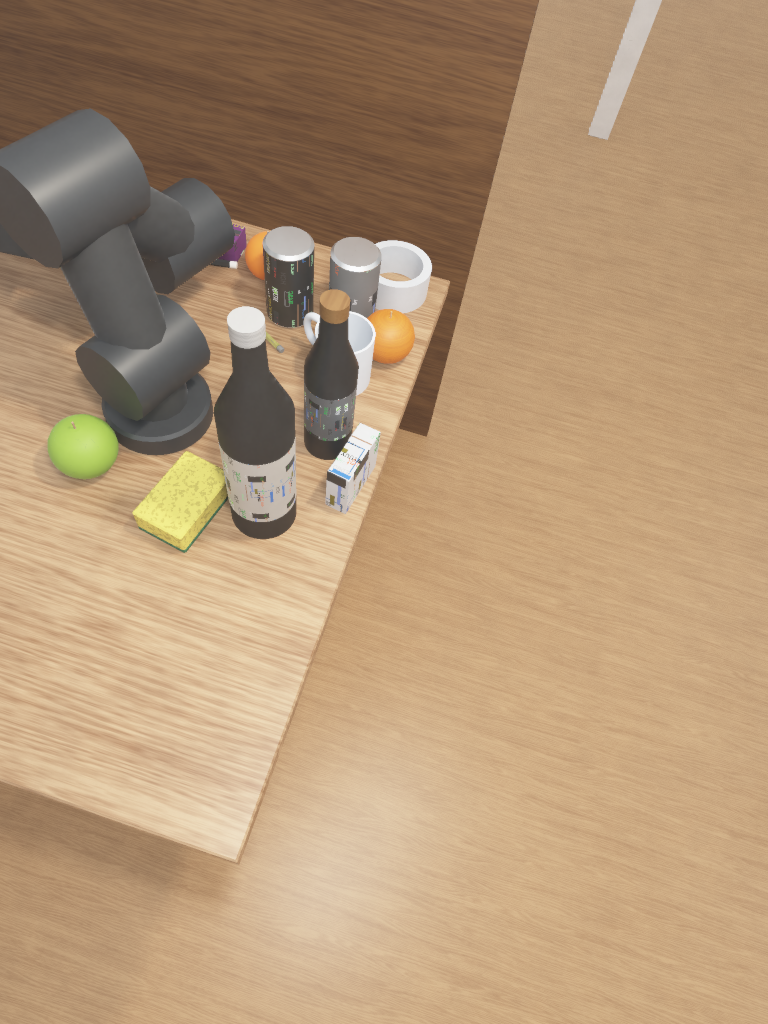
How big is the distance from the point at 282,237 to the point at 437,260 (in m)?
0.533

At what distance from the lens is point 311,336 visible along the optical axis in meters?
0.916

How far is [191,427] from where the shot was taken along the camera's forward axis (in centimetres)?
81.6

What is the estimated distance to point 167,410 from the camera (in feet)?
2.638

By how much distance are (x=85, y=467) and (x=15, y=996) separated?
94.9 cm

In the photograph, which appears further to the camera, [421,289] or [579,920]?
[579,920]

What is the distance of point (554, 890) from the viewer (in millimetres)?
1270

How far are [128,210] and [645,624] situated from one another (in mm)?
1370

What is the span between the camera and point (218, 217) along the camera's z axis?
32.83 inches

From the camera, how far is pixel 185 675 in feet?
2.287

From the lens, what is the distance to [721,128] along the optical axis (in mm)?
2741

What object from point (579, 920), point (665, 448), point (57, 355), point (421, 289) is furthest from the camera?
point (665, 448)

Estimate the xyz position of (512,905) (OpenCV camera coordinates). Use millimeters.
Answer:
(236, 723, 1251)

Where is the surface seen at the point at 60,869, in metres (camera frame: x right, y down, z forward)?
(-0.574, 0.634, 1.208)

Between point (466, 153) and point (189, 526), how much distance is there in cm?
81.3

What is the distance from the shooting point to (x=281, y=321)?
3.106 ft
